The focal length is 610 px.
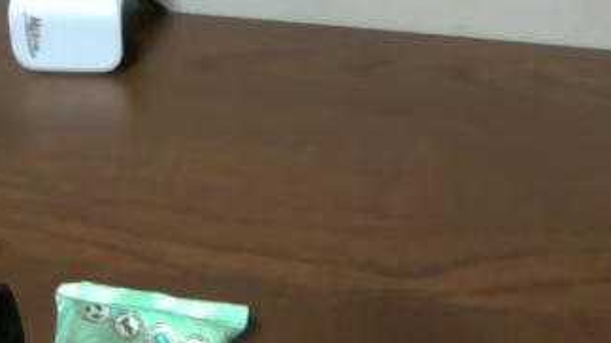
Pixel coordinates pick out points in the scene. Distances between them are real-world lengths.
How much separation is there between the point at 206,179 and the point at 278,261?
0.083m

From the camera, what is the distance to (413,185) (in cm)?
39.1

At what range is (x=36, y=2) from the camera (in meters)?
0.456

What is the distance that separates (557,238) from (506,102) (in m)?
0.154

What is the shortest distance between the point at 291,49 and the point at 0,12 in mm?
288

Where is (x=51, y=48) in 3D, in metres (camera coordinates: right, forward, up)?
(-0.197, 0.470, 0.096)

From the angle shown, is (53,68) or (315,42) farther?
(315,42)

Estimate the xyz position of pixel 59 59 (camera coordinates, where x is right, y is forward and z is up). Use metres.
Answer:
(-0.192, 0.475, 0.088)

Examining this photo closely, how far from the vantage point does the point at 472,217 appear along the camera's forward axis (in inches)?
14.50

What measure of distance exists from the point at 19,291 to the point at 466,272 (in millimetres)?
229

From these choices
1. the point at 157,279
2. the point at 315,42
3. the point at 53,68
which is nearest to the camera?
the point at 157,279

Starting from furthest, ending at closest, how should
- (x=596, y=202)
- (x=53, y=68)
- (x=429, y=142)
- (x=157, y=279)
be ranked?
(x=53, y=68) > (x=429, y=142) > (x=596, y=202) > (x=157, y=279)

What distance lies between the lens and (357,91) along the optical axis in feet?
1.588

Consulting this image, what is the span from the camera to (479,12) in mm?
556

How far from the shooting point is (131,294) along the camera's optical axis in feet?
0.905

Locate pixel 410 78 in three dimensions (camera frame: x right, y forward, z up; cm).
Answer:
(8.8, 50.5, 7.8)

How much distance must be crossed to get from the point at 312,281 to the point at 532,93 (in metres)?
0.276

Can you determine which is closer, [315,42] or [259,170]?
[259,170]

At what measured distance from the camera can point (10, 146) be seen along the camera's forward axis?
1.341ft

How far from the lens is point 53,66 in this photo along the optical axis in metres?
0.480

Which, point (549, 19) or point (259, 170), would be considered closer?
point (259, 170)

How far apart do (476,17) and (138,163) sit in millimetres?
341

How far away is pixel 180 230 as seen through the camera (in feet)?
1.151
